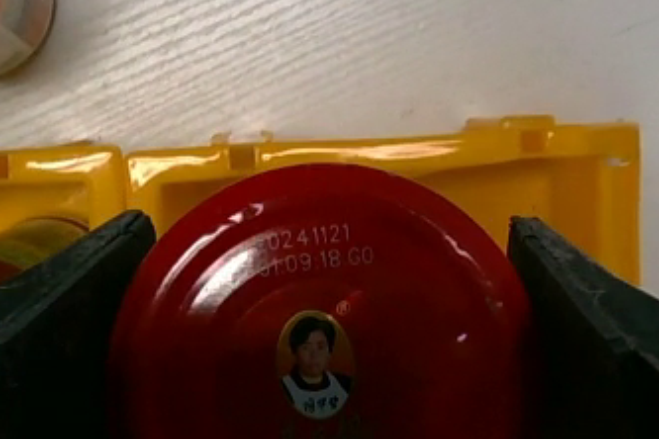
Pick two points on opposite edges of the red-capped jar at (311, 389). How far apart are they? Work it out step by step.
Physical size ≈ 5.6 cm
Edges: (113, 398), (530, 380)
Size in pixels = sqrt((530 - 113)^2 + (398 - 380)^2) = 417 px
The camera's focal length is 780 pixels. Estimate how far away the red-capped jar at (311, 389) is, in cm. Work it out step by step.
Depth = focal length * physical size / size in pixels = 780 * 5.6 / 417 = 10.5 cm
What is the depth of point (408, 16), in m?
0.310
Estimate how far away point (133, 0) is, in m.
0.300
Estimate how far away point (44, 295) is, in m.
0.100
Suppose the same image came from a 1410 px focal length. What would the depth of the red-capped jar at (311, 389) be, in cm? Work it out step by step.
Depth = focal length * physical size / size in pixels = 1410 * 5.6 / 417 = 18.9 cm
